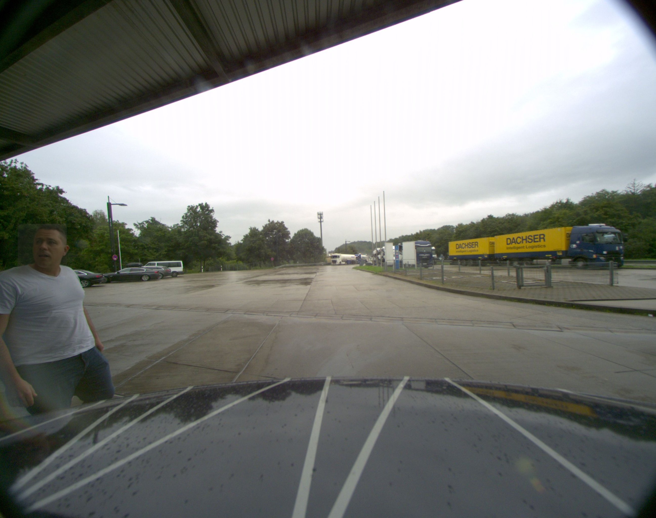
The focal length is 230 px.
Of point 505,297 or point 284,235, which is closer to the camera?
point 505,297

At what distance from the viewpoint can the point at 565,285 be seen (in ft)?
32.4

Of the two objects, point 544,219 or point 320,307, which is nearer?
point 320,307

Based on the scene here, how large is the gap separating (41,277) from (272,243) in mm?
66307

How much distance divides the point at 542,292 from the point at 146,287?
22915 millimetres

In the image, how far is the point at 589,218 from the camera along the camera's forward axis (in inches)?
1334

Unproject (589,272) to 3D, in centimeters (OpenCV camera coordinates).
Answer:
(975, 41, 864)

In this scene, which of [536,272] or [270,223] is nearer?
[536,272]

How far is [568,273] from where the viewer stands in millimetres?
8827

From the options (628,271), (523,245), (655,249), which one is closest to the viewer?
(628,271)

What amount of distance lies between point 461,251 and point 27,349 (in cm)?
4051

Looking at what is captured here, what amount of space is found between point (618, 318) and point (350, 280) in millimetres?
13154

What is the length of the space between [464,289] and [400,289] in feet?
9.47

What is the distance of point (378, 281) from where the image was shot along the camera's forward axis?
15.9 m

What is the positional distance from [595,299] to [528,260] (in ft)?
73.4

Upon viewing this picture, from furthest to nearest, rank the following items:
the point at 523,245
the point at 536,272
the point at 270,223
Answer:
1. the point at 270,223
2. the point at 523,245
3. the point at 536,272

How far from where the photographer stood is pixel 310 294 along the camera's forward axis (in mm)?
11210

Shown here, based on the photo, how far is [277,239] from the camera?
189 feet

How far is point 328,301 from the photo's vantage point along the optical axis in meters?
9.08

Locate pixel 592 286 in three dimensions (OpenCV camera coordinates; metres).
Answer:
(10.88, 1.04, 9.52)

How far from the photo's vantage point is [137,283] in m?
20.8

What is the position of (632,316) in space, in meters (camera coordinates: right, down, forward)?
(7.14, 1.29, 5.43)

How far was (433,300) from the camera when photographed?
870cm
